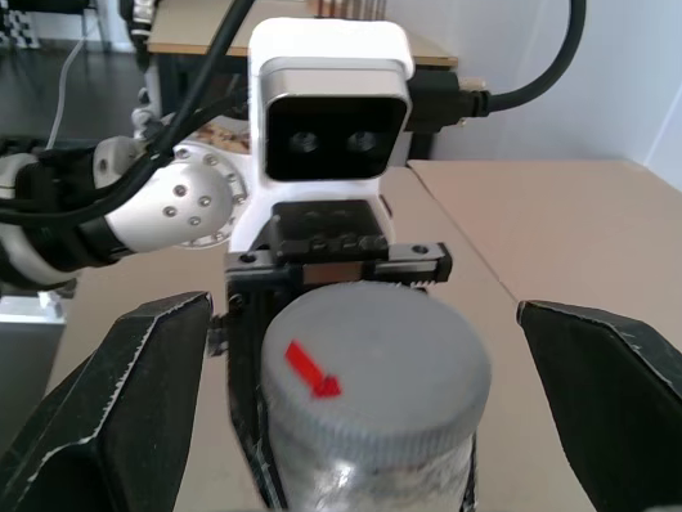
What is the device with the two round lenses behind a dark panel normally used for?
Capturing images of the scene
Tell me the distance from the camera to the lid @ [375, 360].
Estimated at 4.1 inches.
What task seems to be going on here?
Two robot grippers seem to be working together to hold a jar and turn its lid.
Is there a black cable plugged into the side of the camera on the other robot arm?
Yes, there is.
